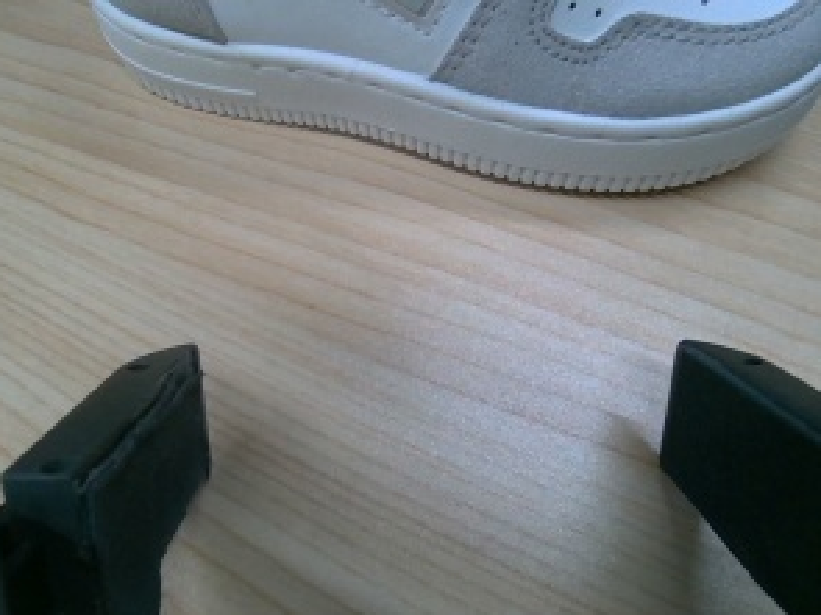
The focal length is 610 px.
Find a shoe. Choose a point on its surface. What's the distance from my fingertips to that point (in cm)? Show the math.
Where the fingertips would meet: at (433, 380), depth: about 11.2 cm
Shoe: at (622, 96), depth: about 11.4 cm
Forward = object depth - fingertip depth = 11.4 - 11.2 = 0.2 cm
Right of the fingertips: about 3.6 cm
Down from the fingertips: about -5.4 cm
Total distance = sqrt(forward^2 + right^2 + down^2) = sqrt(0.2^2 + 3.6^2 + (-5.4)^2) = 6.5 cm
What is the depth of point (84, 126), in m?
0.146
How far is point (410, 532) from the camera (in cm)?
10.0
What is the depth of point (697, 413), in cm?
8.3
